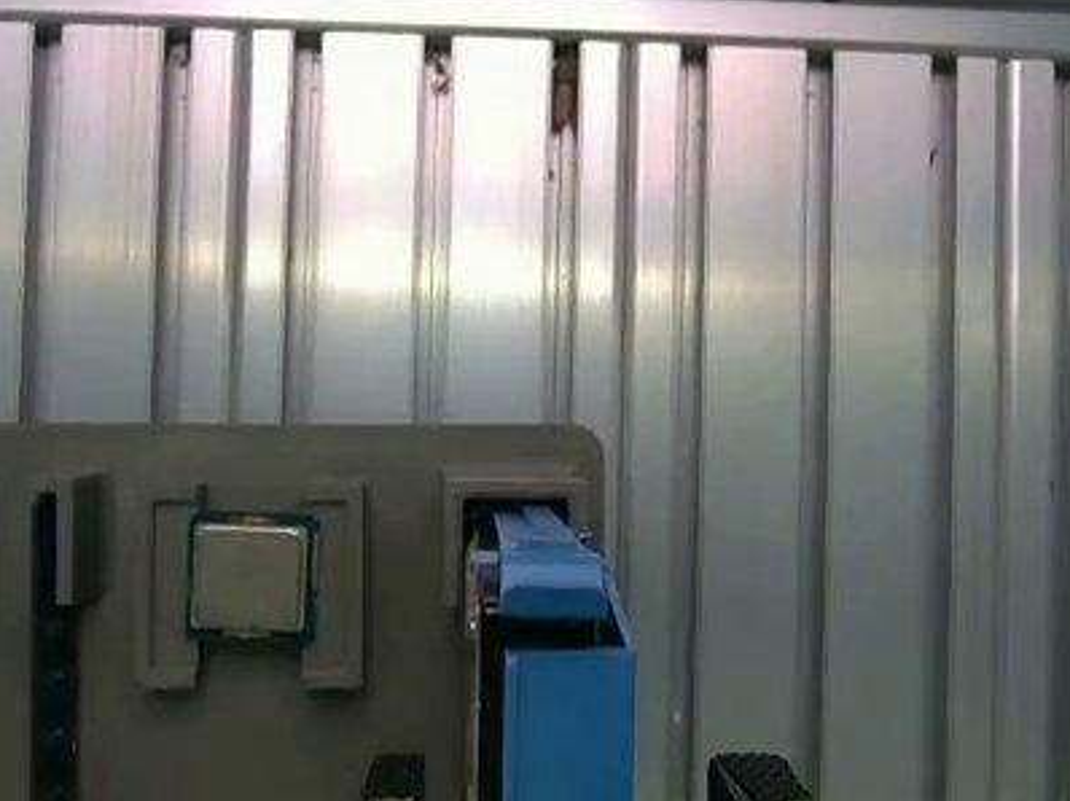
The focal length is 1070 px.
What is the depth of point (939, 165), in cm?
34.0
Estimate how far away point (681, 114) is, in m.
0.338
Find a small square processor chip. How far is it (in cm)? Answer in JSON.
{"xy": [248, 579], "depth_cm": 30.3}
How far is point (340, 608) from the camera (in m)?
0.309
